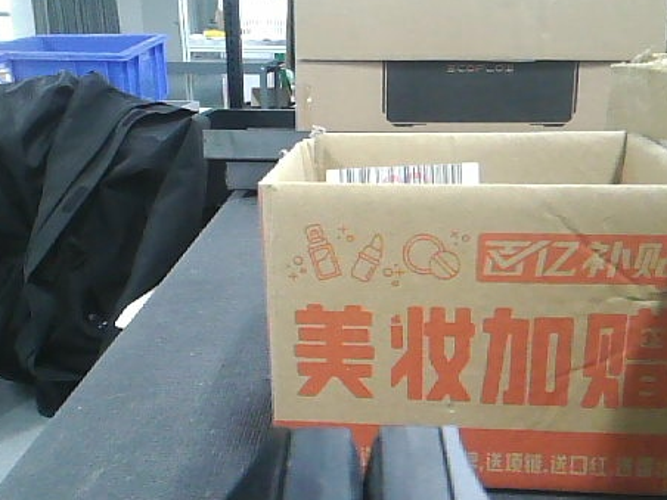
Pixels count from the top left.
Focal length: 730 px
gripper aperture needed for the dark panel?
I'd estimate 2.7 inches.
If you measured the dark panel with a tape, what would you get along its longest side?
It measures roughly 9.0 inches.
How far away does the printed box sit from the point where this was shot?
That's 12.9 inches.
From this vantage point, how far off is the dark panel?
I'd estimate 34.2 inches.
